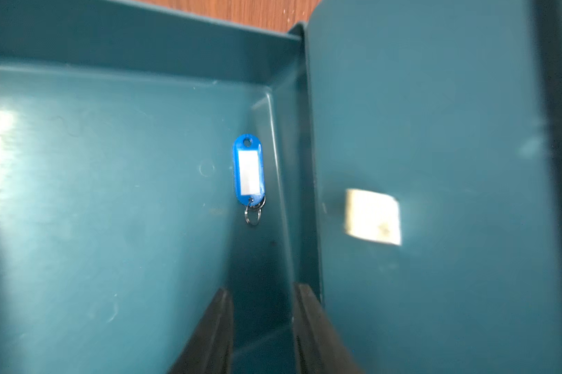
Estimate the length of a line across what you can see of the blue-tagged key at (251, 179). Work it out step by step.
Physical size ≈ 2.4 cm
Opposite edges: (234, 181), (263, 178)
Size in the image = sqrt((263 - 234)^2 + (181 - 178)^2) = 29 px
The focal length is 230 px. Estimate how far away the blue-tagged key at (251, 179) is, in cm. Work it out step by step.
Depth = focal length * physical size / size in the image = 230 * 2.4 / 29 = 19.0 cm
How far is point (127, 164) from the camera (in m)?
0.145
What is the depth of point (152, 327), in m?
0.144
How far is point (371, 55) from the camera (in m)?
0.096
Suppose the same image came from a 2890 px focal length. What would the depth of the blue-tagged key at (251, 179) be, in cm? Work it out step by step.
Depth = focal length * physical size / size in the image = 2890 * 2.4 / 29 = 239.2 cm
